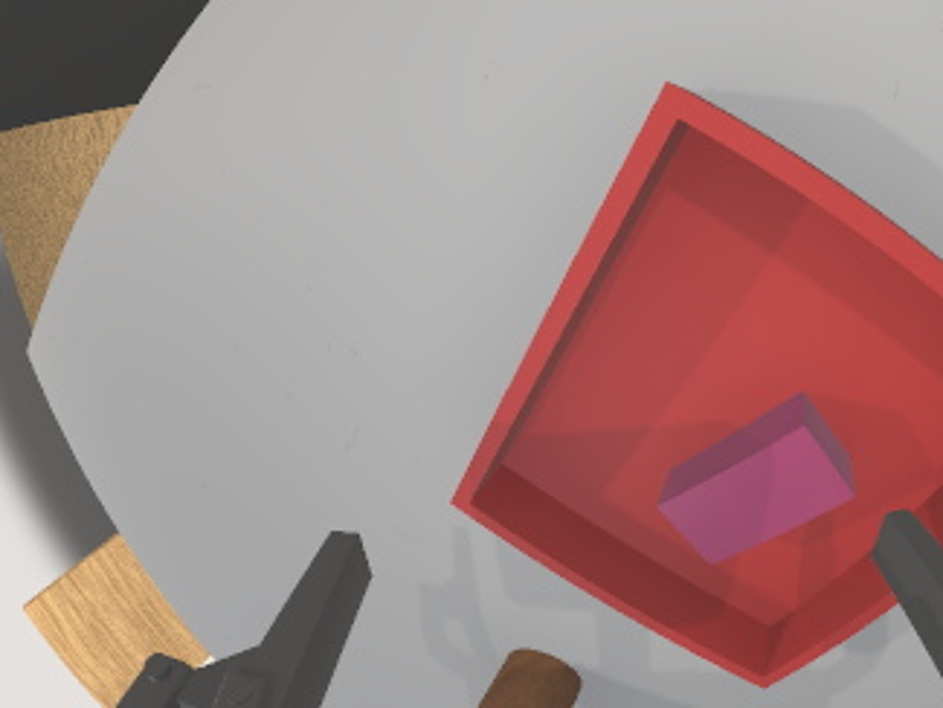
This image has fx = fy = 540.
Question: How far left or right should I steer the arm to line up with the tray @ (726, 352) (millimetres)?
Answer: 27 millimetres right or so.

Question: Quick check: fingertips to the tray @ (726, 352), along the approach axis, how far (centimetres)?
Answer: Approx. 4.9 centimetres.

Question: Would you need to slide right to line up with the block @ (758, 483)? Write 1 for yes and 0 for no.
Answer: 1

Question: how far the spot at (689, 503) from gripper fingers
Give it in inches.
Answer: My estimate: 1.7 inches.

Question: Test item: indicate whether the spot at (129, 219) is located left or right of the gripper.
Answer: Looks like left.

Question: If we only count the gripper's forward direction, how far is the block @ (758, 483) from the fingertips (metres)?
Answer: About 0.030 metres.

